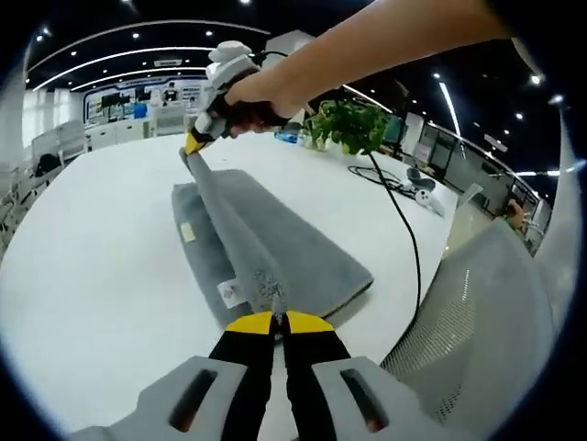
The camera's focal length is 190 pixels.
What's the z-distance of pixel (x=308, y=158) from the camera? Use centimeters.
75.1 cm
Between pixel (x=253, y=137) and pixel (x=340, y=322), what's the distance? Use centimeters.
100.3 cm
Where along the depth axis is pixel (x=340, y=322), counting from the camera? Use centimeters.
18.3 cm
